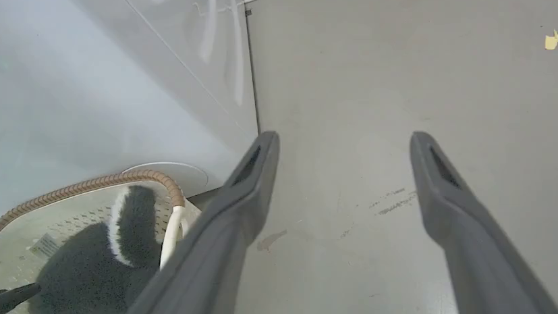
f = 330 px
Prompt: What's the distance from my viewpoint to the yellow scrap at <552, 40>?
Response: around 44.2 cm

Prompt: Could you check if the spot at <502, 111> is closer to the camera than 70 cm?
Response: yep

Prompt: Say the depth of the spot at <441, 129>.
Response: around 45.5 cm

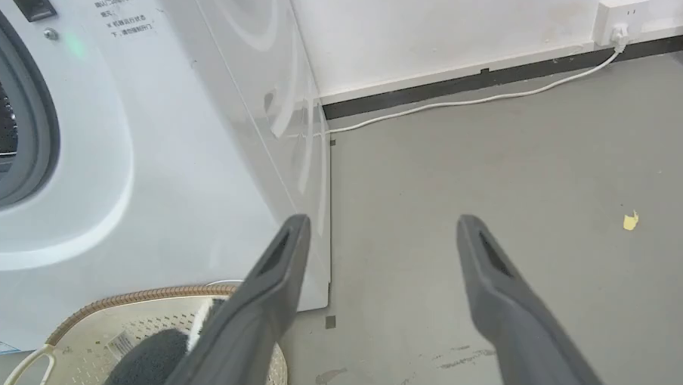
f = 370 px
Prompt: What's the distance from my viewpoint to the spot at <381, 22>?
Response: around 77.4 cm

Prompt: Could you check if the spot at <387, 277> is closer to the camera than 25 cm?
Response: nope

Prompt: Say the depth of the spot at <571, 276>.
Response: around 52.1 cm

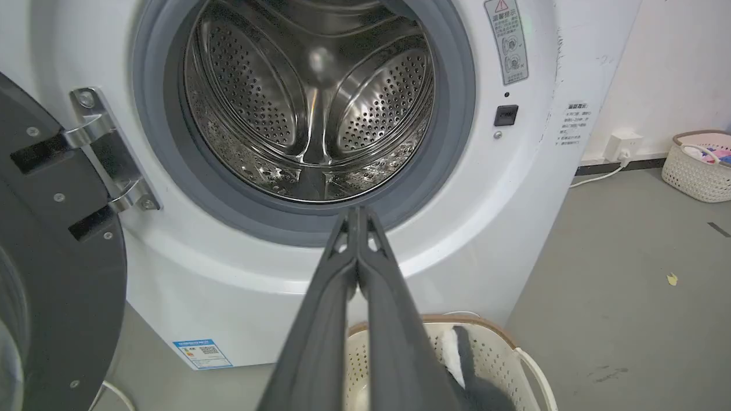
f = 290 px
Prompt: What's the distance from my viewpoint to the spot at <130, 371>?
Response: around 56.5 cm

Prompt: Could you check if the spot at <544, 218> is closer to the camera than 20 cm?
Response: nope

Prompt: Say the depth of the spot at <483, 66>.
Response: around 26.6 cm

